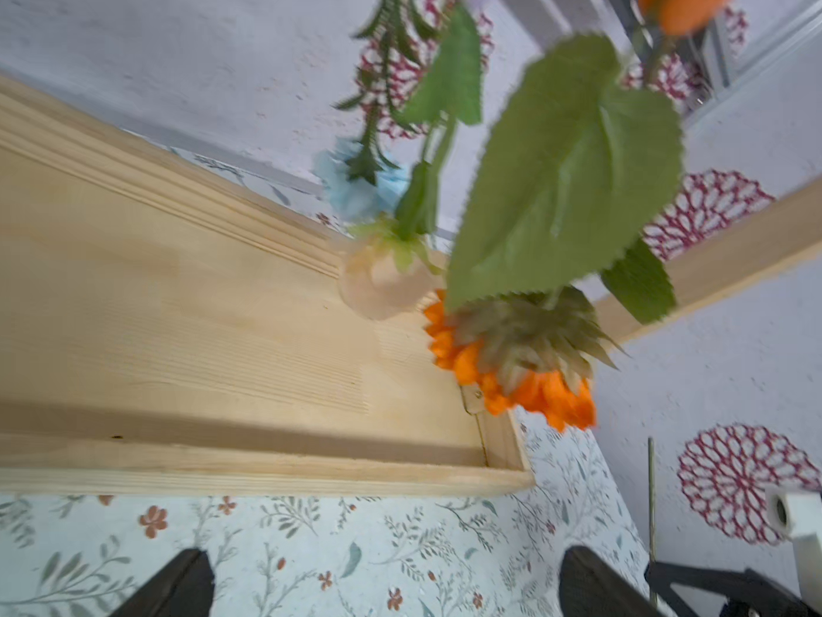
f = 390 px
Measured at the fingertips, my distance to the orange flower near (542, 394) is 0.10 metres.
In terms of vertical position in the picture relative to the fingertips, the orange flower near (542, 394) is further up.
